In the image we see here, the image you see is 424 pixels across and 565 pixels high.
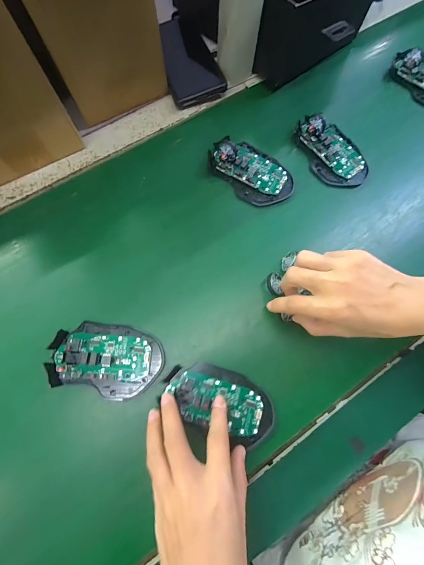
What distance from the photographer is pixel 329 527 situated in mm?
244

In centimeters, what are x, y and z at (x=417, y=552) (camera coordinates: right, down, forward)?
(13.5, 17.8, 17.9)

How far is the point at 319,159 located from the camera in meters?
0.367

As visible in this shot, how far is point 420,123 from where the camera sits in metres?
0.400

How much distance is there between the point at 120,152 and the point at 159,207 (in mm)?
123

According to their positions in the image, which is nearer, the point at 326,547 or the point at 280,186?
the point at 326,547

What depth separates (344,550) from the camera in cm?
20.7

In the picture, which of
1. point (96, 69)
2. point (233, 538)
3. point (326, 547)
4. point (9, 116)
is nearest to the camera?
point (233, 538)

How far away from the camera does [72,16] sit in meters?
0.283

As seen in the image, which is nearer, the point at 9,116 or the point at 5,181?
the point at 9,116

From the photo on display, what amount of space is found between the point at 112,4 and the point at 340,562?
1.819 ft

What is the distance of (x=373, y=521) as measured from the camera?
0.214 m

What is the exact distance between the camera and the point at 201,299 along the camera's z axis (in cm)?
57.0

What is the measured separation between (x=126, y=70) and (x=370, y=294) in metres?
0.389

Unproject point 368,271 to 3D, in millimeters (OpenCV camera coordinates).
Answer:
(136, -10, 234)

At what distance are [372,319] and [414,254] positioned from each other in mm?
189

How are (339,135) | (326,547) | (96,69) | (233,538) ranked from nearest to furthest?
(233,538) < (326,547) < (96,69) < (339,135)

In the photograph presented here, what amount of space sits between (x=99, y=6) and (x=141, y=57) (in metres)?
0.063

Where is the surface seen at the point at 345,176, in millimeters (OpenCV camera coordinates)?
(178, -142, 360)

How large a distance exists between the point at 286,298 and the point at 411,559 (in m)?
0.196

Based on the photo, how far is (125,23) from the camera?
1.012 ft

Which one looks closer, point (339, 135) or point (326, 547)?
point (326, 547)

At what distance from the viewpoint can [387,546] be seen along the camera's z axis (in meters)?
0.189
